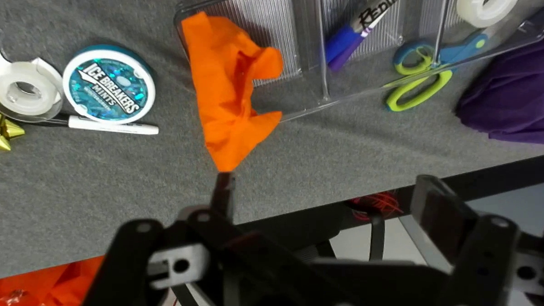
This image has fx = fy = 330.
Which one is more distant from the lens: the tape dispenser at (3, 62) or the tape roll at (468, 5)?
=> the tape roll
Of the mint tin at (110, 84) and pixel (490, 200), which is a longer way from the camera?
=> pixel (490, 200)
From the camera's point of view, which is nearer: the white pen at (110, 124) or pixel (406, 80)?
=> the white pen at (110, 124)
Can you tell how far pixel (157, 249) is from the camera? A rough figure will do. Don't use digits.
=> ten centimetres
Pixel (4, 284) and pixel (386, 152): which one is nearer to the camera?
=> pixel (386, 152)
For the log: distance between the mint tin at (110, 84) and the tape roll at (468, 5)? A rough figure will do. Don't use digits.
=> thirty-six centimetres
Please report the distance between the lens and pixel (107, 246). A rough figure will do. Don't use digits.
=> forty-eight centimetres
